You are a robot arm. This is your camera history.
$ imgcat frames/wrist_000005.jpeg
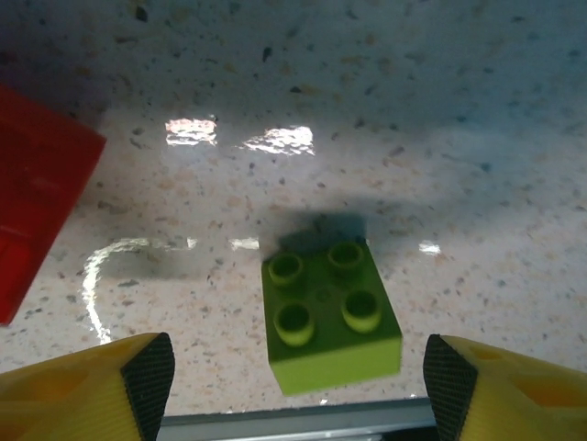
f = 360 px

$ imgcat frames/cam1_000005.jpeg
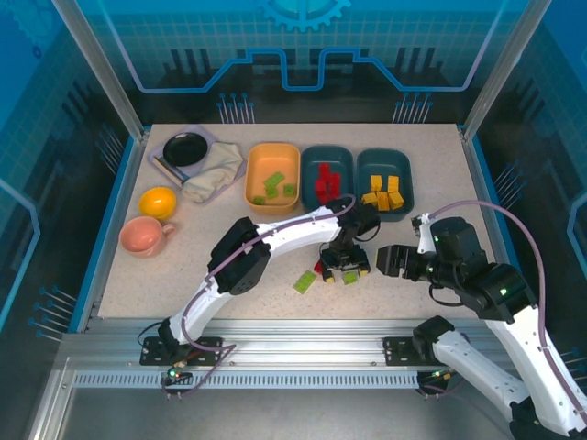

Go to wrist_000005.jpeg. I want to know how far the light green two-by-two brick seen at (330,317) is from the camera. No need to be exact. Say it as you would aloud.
three inches
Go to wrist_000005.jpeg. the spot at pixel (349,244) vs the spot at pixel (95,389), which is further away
the spot at pixel (349,244)
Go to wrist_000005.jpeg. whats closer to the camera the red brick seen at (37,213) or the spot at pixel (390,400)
the red brick seen at (37,213)
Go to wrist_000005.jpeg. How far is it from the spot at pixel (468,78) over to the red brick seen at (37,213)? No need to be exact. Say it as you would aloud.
three inches
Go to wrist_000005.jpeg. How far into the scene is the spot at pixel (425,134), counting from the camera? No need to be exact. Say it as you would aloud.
three inches
